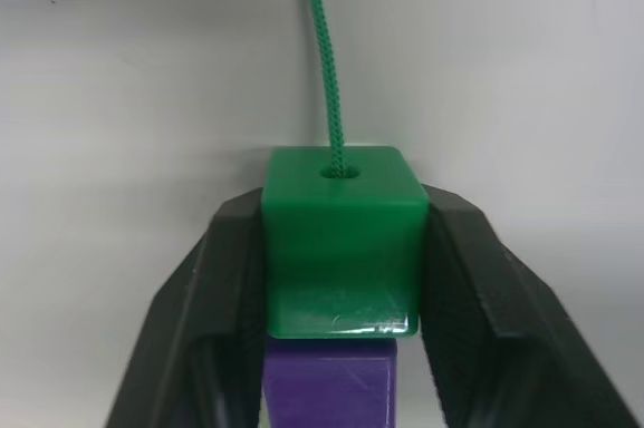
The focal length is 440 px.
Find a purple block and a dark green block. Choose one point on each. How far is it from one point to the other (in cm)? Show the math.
Purple block: pixel (329, 395), depth: about 9.0 cm
Dark green block: pixel (343, 249), depth: about 7.6 cm
Difference across the image: about 3.3 cm
Depth difference = 9.0 - 7.6 = 1.4 cm
Straight-line distance = sqrt(difference across the image^2 + depth difference^2) = sqrt(3.3^2 + 1.4^2) = 3.6 cm
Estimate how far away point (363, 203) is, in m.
0.074
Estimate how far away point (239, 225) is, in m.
0.075
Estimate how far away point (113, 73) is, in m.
0.093
